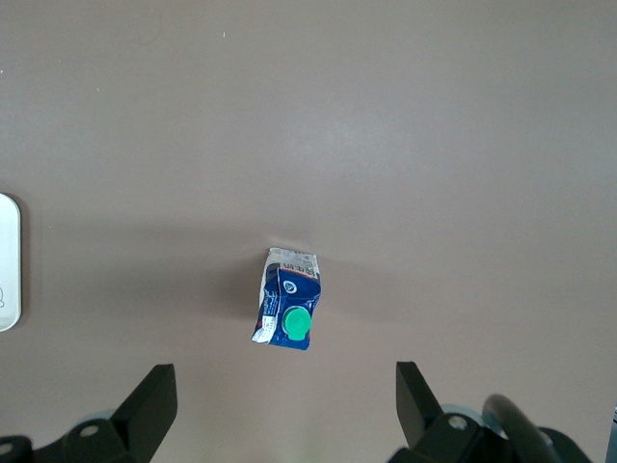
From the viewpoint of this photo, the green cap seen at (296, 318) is sixteen inches away.
